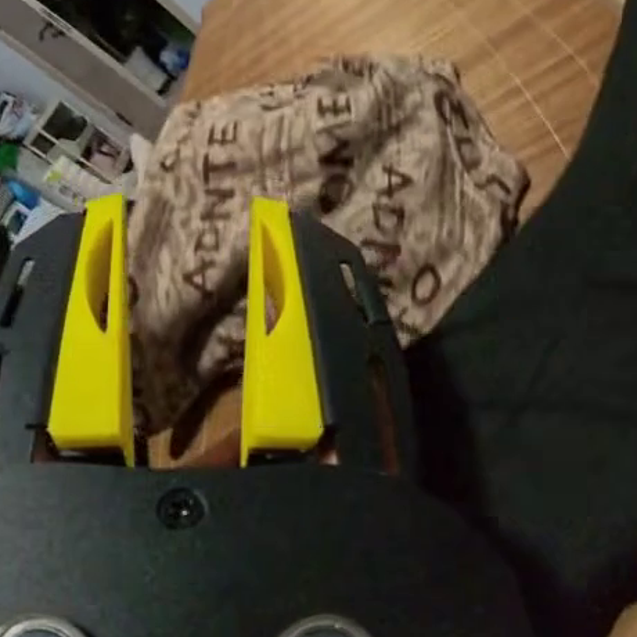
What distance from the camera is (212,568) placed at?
48mm

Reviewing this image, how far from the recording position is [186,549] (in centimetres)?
4.8

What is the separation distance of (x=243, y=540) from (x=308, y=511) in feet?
0.033

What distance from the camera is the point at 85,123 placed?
7.735 ft

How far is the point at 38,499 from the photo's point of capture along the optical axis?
0.144 feet

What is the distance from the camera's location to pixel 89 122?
2.395 m

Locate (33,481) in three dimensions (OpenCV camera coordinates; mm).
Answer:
(-38, 26, 45)

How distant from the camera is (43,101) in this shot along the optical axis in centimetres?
214.6

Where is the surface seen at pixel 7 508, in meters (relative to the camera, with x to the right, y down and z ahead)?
(-0.040, 0.030, 0.041)

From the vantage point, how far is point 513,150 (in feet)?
0.937

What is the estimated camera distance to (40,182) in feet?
7.340

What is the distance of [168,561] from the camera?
4.6 cm

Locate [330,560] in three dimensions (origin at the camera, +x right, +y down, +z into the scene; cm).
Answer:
(0.4, 3.5, 5.3)
